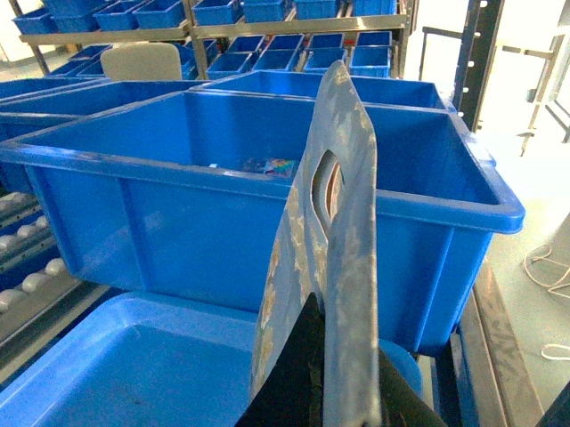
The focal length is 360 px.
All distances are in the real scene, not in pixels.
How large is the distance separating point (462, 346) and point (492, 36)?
54.8 cm

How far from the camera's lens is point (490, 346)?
0.346 metres

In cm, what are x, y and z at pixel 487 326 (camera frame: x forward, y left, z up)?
(36.7, -20.3, -10.9)

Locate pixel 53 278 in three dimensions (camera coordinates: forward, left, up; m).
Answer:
(0.479, 0.319, -0.078)

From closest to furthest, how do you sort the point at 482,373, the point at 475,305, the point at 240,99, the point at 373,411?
1. the point at 373,411
2. the point at 482,373
3. the point at 475,305
4. the point at 240,99

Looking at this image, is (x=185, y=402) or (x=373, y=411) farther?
(x=185, y=402)

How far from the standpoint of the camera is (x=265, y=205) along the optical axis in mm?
294

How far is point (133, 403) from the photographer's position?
1.002 ft

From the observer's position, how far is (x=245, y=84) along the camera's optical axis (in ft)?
2.787

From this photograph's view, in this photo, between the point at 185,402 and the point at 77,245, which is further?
the point at 77,245

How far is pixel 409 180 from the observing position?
59.9cm

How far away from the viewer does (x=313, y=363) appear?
0.070m

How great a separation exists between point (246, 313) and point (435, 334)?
0.182m

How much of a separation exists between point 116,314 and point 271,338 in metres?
0.296

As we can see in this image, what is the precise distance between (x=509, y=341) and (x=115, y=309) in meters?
0.407

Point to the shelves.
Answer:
[312, 25]

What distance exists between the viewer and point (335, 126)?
104 millimetres

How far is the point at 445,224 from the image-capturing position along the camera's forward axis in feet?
0.849
